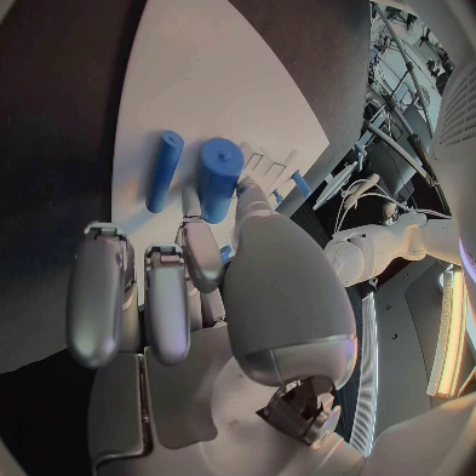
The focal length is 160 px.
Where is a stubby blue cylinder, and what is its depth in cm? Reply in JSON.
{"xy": [218, 177], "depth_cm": 10.9}
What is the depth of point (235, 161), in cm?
11.3
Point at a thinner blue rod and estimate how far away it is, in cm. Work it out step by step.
Position in the image: (164, 170)
Opposite edges: (153, 212), (174, 132)
Apparent span = √((174 − 153)² + (212 − 132)²) = 83 px
Actual span ≈ 4.8 cm
Distance from the camera = focal length × actual span ÷ apparent span = 160 × 4.8 ÷ 83 = 9.3 cm
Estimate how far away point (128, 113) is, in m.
0.066
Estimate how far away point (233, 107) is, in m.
0.103
